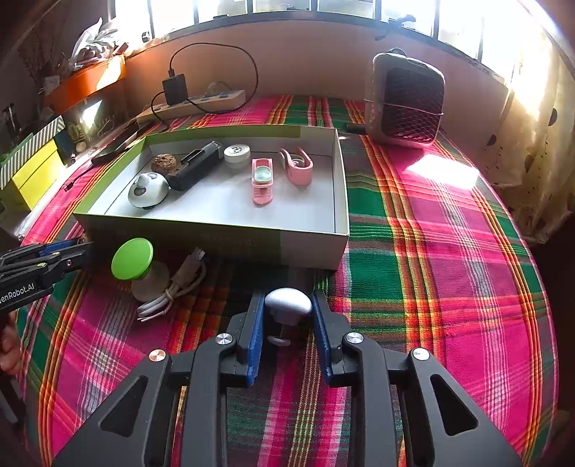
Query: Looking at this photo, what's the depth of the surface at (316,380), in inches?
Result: 3.9
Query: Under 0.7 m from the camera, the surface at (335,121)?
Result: yes
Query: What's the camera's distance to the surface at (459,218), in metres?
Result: 0.176
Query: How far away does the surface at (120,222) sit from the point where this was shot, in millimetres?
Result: 132
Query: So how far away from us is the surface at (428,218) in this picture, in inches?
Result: 6.9
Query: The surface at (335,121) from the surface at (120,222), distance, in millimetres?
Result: 330
